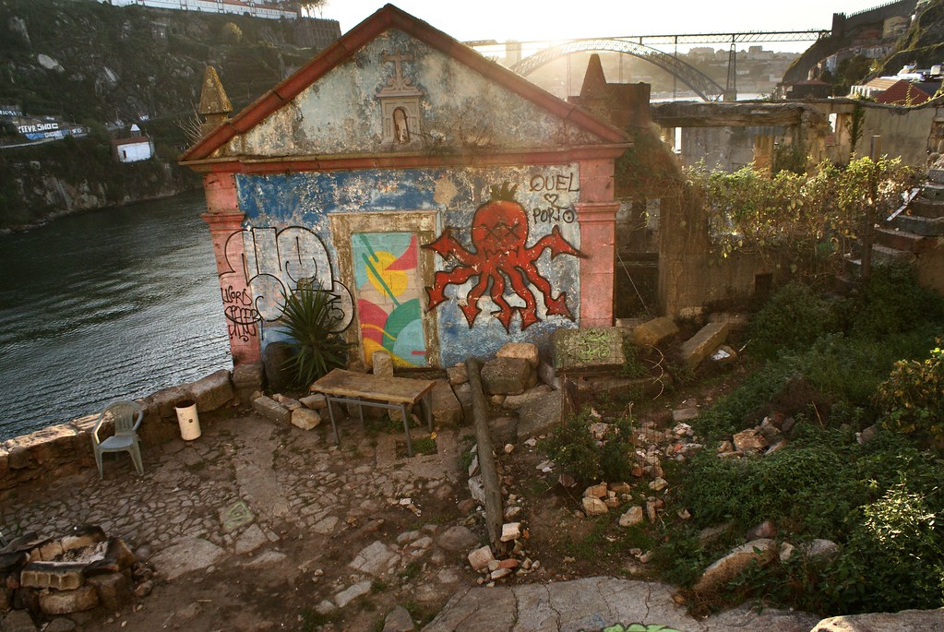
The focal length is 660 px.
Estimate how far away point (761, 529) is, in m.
5.184
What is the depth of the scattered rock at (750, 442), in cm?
684.0
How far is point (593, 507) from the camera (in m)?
6.266
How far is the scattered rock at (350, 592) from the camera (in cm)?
584.8
